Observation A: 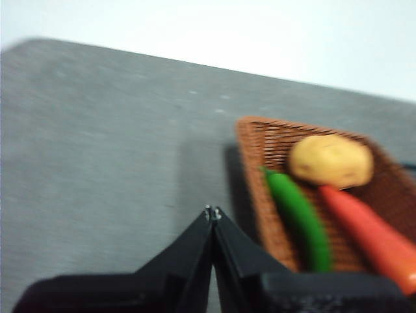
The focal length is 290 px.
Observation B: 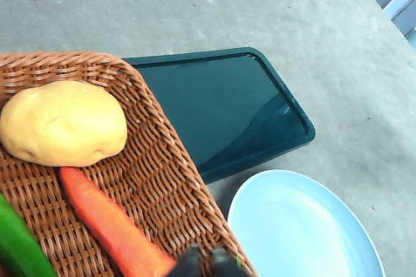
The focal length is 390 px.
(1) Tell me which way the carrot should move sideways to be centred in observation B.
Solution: right
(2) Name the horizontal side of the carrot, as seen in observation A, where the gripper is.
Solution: left
